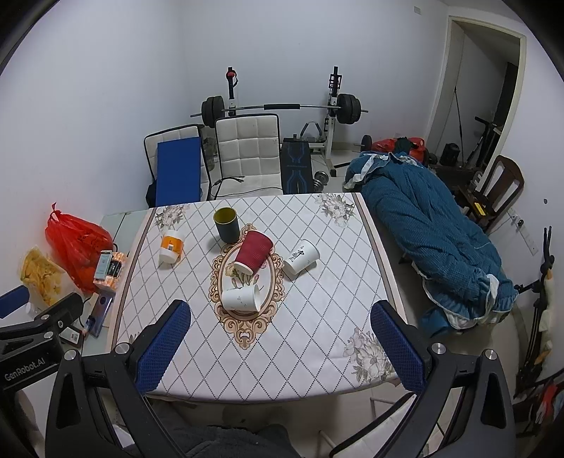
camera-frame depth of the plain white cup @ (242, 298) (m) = 0.52
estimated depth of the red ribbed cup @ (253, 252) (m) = 0.60
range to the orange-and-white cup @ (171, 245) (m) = 0.62
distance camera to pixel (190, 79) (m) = 1.64
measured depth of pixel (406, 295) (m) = 1.32
